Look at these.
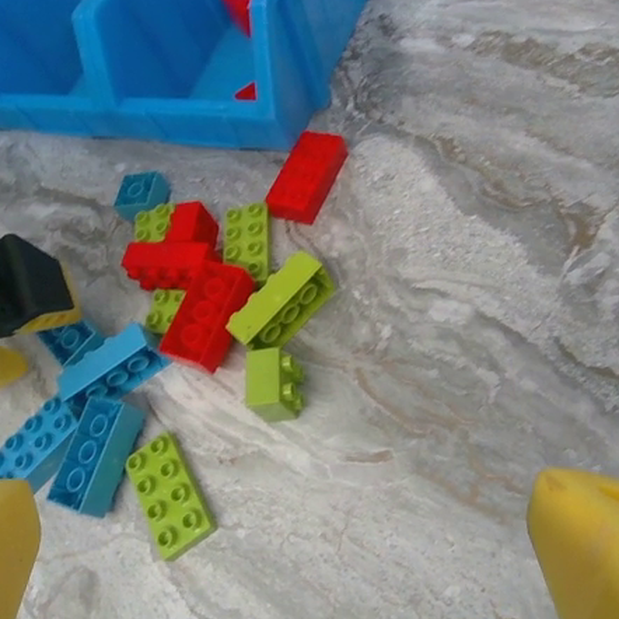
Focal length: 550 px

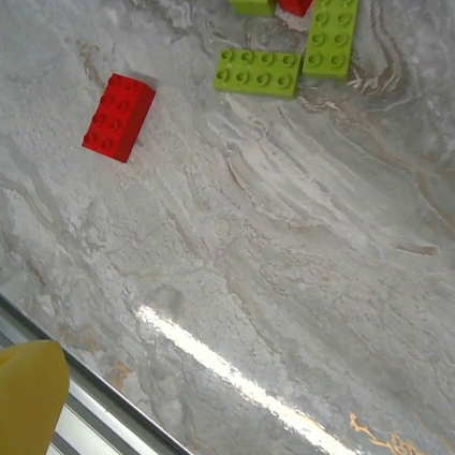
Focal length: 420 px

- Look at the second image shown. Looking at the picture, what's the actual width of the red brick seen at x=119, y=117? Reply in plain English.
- Something like 3.7 cm.
